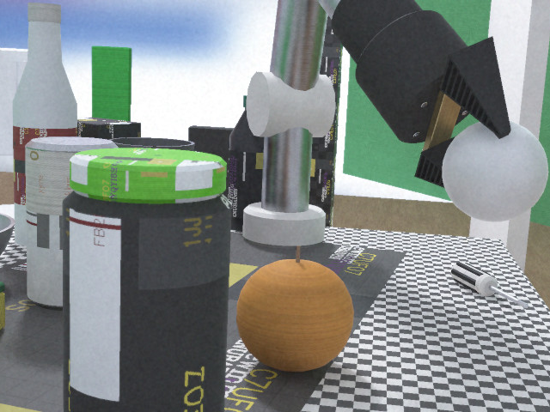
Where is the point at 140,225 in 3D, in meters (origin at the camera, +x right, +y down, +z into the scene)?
(-0.053, 0.008, 0.297)

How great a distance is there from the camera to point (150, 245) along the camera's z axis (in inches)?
11.77

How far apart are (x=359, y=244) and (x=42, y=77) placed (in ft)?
1.193

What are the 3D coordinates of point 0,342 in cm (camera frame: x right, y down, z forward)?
(-17.7, 8.8, 49.2)

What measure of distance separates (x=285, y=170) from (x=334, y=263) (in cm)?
11.4

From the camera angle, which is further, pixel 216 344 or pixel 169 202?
pixel 216 344

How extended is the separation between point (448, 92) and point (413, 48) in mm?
42

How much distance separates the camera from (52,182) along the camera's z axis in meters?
0.536

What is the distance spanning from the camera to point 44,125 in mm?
717

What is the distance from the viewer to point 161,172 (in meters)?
0.297

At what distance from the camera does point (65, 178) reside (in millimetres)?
535

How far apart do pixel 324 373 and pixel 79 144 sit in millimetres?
237

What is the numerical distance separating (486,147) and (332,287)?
0.429ft

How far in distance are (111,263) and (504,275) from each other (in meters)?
0.503

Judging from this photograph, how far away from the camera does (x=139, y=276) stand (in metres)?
0.301

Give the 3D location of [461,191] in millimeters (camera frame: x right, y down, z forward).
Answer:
(119, -9, 476)

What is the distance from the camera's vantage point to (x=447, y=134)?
0.541 meters

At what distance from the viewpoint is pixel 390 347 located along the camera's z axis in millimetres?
513

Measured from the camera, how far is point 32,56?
72.1cm
